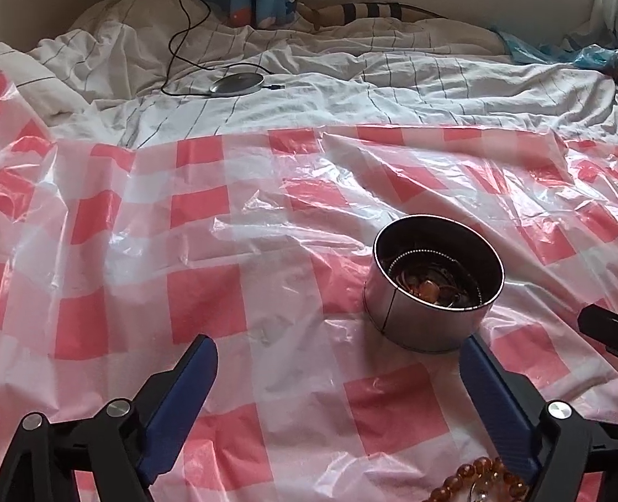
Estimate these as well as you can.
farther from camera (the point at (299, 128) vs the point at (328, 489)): point at (299, 128)
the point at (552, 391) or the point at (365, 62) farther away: point at (365, 62)
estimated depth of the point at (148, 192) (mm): 324
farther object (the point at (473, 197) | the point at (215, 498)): point at (473, 197)
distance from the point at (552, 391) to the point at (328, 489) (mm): 170
